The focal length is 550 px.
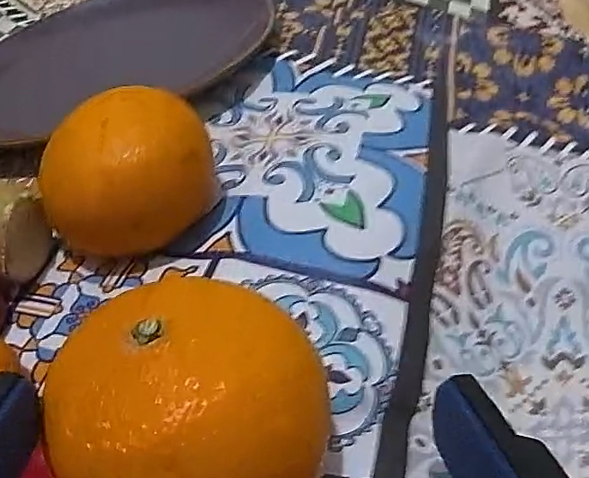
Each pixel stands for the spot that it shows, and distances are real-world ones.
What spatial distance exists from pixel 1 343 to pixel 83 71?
0.20 m

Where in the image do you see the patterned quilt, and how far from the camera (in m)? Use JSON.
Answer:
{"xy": [538, 219], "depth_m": 0.209}

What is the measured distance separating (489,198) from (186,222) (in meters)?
0.12

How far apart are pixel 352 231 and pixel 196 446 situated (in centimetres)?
10.9

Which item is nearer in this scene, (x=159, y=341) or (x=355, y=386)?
(x=159, y=341)

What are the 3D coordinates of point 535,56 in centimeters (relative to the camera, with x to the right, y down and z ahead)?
(13.5, -10.0, 27.7)

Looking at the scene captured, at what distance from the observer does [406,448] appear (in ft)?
0.47

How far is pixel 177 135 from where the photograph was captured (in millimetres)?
178

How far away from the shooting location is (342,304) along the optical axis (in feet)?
0.56

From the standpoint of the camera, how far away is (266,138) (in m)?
0.23

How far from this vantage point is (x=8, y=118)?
0.833 feet

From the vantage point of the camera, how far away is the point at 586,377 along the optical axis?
6.44 inches

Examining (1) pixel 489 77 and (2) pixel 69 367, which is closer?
(2) pixel 69 367

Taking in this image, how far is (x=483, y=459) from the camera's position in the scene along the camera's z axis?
8.8 centimetres

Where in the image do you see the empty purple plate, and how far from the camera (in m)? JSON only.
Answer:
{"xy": [115, 57], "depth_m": 0.302}

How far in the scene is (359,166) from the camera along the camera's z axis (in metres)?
0.21

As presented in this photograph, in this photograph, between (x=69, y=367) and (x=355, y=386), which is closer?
(x=69, y=367)

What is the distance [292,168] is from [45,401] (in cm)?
13.0

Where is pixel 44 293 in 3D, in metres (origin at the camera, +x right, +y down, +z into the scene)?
(-0.087, 0.019, 0.180)
